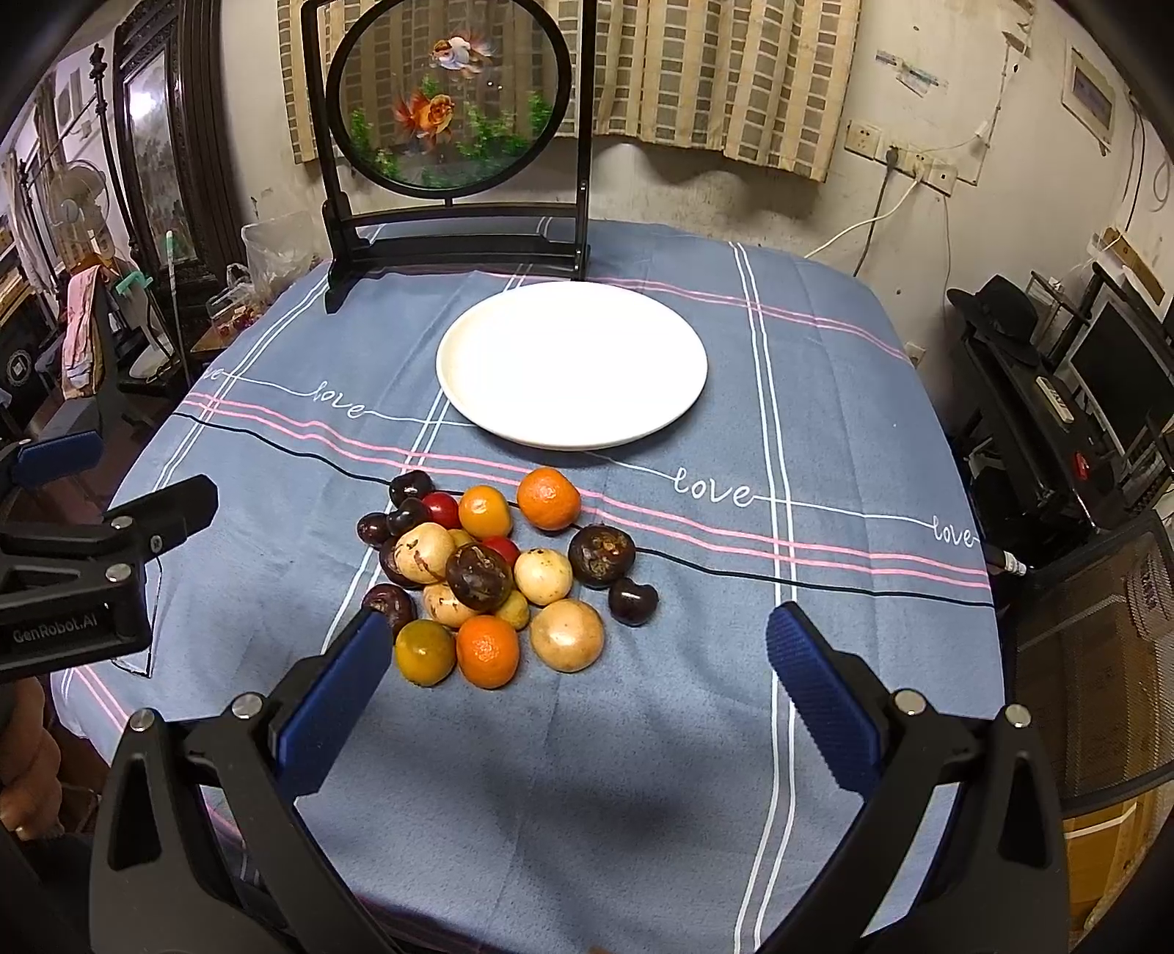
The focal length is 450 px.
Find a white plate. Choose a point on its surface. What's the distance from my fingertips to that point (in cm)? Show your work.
Where the fingertips would meet: pixel (585, 603), depth ≈ 12.9 cm
White plate: pixel (573, 368), depth ≈ 43.4 cm
Forward = object depth - fingertip depth = 43.4 - 12.9 = 30.5 cm
Right of the fingertips ≈ -0.9 cm
Down from the fingertips ≈ -14.6 cm
Total distance = sqrt(forward^2 + right^2 + down^2) = sqrt(30.5^2 + (-0.9)^2 + (-14.6)^2) = 33.8 cm
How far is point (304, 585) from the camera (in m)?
0.29
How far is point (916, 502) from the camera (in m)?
0.34
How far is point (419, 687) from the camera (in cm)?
25.2
